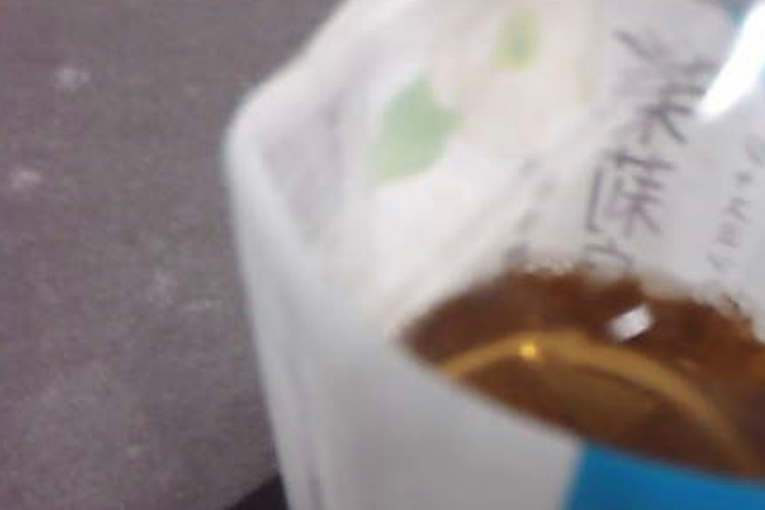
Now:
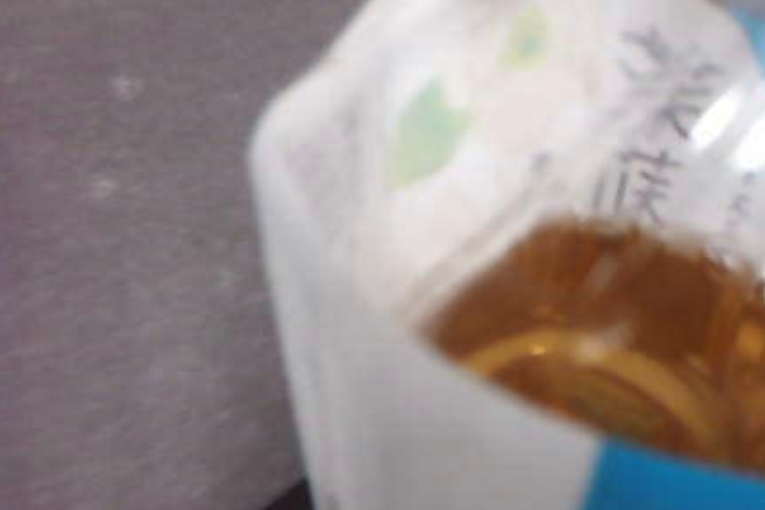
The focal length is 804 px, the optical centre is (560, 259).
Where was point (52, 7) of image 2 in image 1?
[1, 0]
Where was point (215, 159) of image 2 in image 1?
[165, 152]
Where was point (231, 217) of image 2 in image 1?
[177, 215]
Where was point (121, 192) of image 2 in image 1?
[46, 185]
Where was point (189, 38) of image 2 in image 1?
[151, 33]
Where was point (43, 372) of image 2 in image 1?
out of view
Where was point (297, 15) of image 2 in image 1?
[277, 15]
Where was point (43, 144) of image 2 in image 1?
out of view
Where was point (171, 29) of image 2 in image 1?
[132, 24]
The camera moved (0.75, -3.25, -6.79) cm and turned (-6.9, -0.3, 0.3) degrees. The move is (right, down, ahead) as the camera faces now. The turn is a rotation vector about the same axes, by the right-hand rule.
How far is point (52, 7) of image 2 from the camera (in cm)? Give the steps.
In image 1: (1, 0)
Lens distortion: small
Corrected for the turn = (1, 0) rotated by (6.9, 0.3, -0.3) degrees = (-21, -107)
Disparity in y = -107 − 7 = -114 px
Pixels from centre = -107 − 259 = -366 px
Depth = (focal length × move down − pixels from centre × move ahead) / disparity = (804 × (-3.25) − (-366) × (-6.79)) / (-114) = (-2613 − 2485.14) / (-114) = -5098.14 / (-114) = 44.7 cm
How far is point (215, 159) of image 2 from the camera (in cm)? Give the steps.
In image 1: (165, 152)
Lens distortion: small
Corrected for the turn = (165, 152) rotated by (6.9, 0.3, -0.3) degrees = (160, 54)
Disparity in y = 54 − 159 = -105 px
Pixels from centre = 54 − 259 = -205 px
Depth = (focal length × move down − pixels from centre × move ahead) / disparity = (804 × (-3.25) − (-205) × (-6.79)) / (-105) = (-2613 − 1391.95) / (-105) = -4004.95 / (-105) = 38.1 cm
